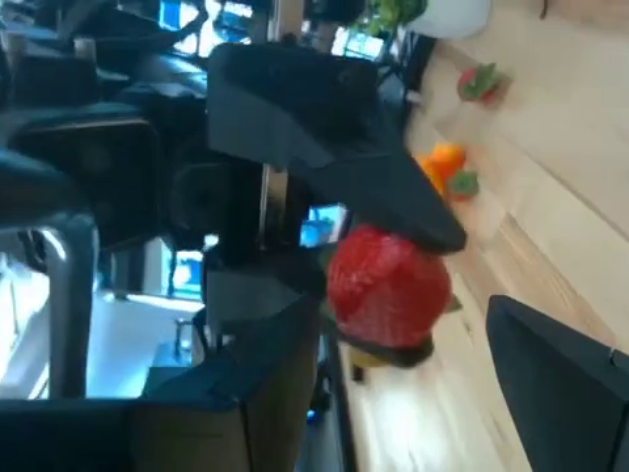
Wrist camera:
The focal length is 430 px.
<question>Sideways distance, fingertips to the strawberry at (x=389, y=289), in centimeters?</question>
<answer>Left: 0.6 centimetres</answer>
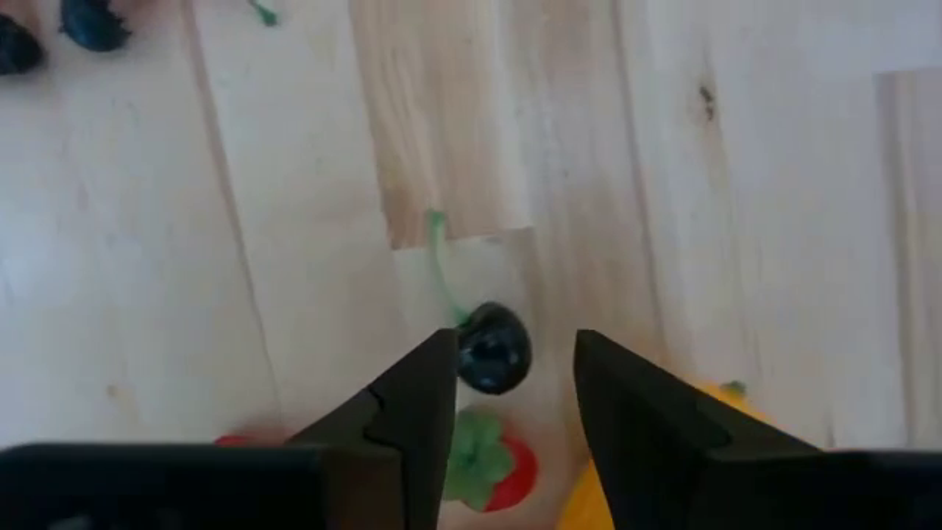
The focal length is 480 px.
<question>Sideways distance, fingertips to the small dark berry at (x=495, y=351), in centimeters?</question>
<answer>Left: 0.5 centimetres</answer>
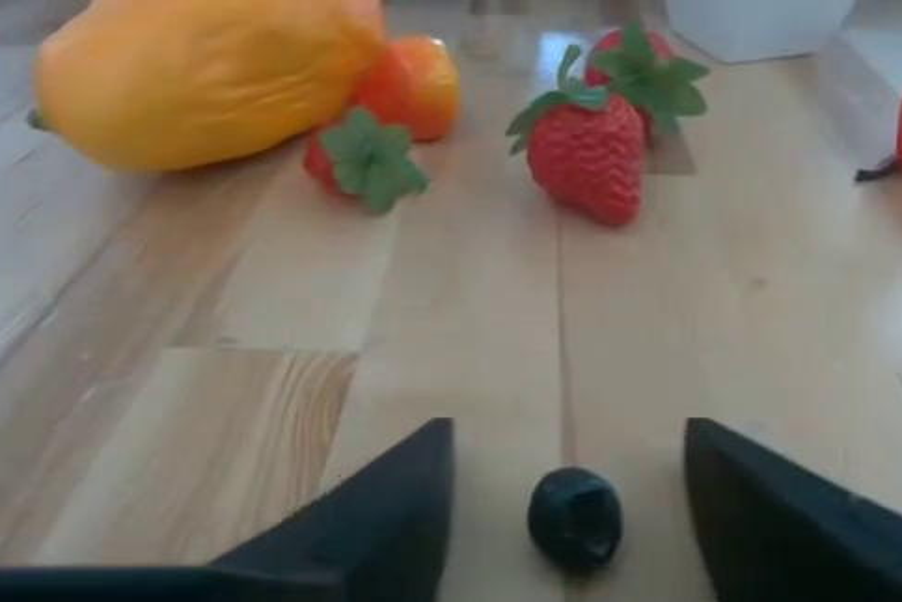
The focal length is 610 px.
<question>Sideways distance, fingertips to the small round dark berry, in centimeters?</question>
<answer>Left: 0.2 centimetres</answer>
